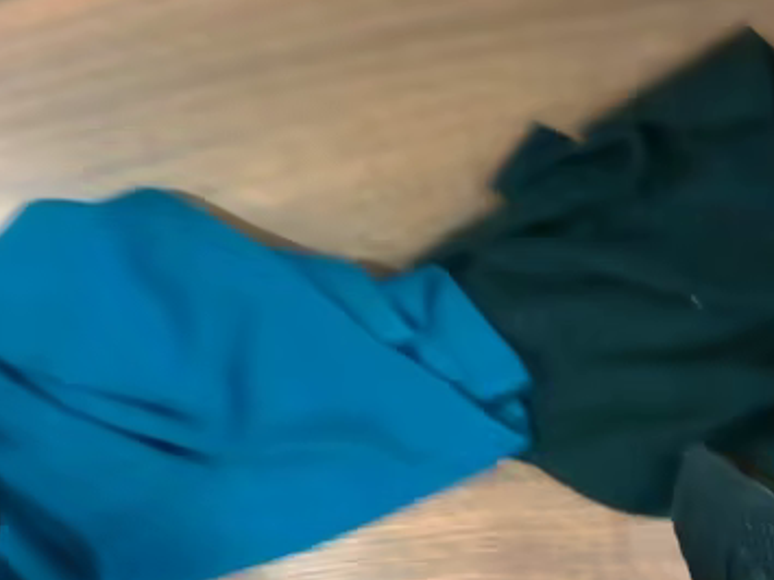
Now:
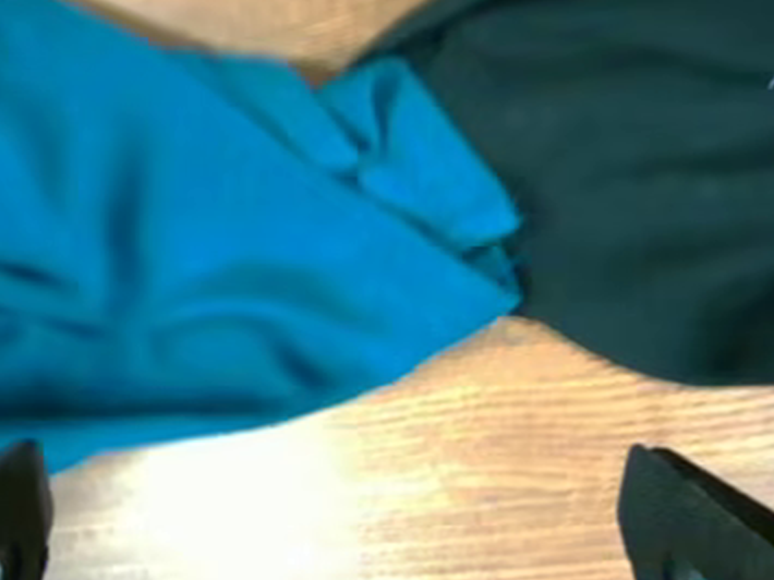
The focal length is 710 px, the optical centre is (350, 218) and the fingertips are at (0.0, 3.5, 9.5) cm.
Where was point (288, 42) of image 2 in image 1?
[358, 248]
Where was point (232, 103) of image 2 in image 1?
[320, 292]
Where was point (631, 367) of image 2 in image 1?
[601, 501]
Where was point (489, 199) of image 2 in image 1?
[508, 368]
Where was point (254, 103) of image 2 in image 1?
[336, 293]
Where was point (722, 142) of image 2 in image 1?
[662, 341]
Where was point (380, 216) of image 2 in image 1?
[427, 377]
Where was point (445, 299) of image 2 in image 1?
[471, 440]
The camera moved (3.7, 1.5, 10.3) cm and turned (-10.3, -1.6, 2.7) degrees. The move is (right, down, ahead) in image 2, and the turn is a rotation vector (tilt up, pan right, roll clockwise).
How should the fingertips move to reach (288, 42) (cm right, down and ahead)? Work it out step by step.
Match in image 1: (358, 248)
Lens distortion: small
With the camera's turn undone = (358, 248) rotated by (10.3, 1.6, -2.7) degrees = (376, 119)
Disparity in x = 376 - 288 = 88 px
Pixels from centre = 376 - 350 = 26 px
Depth = (focal length · move right - pixels from centre · move ahead) / disparity = (710 · 3.7 - 26 · 10.3) / 88 = (2627 - 267.8) / 88 = 2359.2 / 88 = 26.8 cm
Right of the camera = (x - centre x) · depth / focal length = (288 - 350) · 26.8 / 710 = -2.3 cm
Down from the camera = (y - centre y) · depth / focal length = (42 - 218) · 26.8 / 710 = -6.6 cm
Offset = (right, down, depth) - fingertips = (-2.3, -6.6, 26.8) - (0.0, 3.5, 9.5) = (-2.3, -10.1, 17.3) cm
Would the fingertips close on that exact spot? no
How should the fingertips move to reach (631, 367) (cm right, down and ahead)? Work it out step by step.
Match in image 1: (601, 501)
Lens distortion: small, but the parallax is too slight for a reliable depth
Depth ≈ 22.6 cm
Right of the camera = (x - centre x) · depth / focal length = (631 - 350) · 22.6 / 710 = 8.9 cm
Down from the camera = (y - centre y) · depth / focal length = (367 - 218) · 22.6 / 710 = 4.7 cm
Offset = (right, down, depth) - fingertips = (8.9, 4.7, 22.6) - (0.0, 3.5, 9.5) = (8.9, 1.2, 13.1) cm
Would the fingertips close on that exact spot? no
